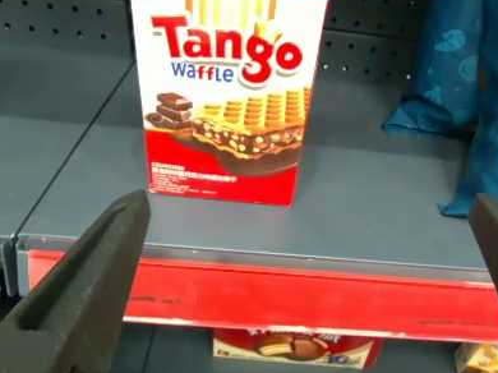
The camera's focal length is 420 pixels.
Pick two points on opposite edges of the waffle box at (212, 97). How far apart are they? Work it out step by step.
Physical size ≈ 10.9 cm
Edge pixels: (141, 97), (310, 97)
Size in the image = 310 - 141 = 169 px
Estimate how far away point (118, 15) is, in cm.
46.4
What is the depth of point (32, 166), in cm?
31.8
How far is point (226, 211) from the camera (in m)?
0.306
